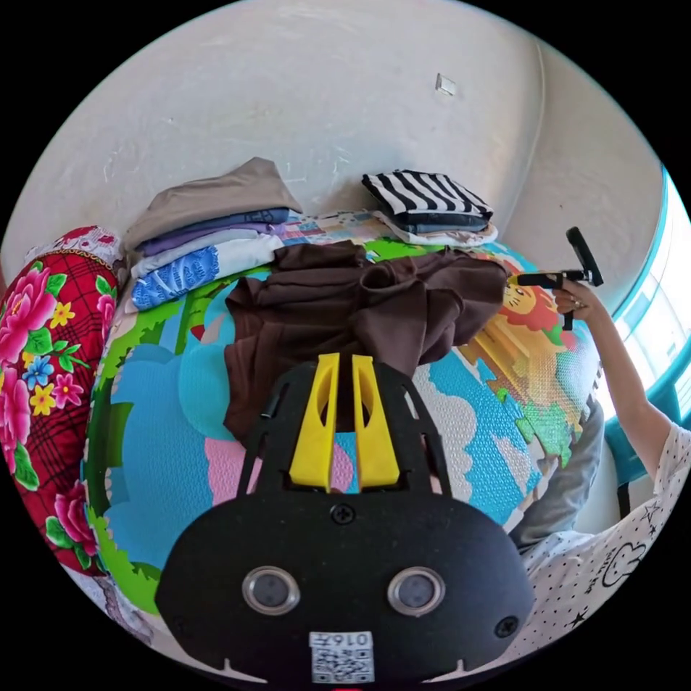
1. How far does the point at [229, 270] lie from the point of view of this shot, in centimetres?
The camera is 42.1 cm from the point at [229, 270].
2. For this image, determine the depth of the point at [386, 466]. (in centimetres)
The camera is 6.2 cm from the point at [386, 466].
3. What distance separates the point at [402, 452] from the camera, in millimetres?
Its depth is about 66 mm.
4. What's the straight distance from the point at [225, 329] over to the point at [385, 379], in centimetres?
34.6 cm or so.
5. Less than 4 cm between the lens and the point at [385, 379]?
no
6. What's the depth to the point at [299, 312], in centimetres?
Approximately 35.1 cm.
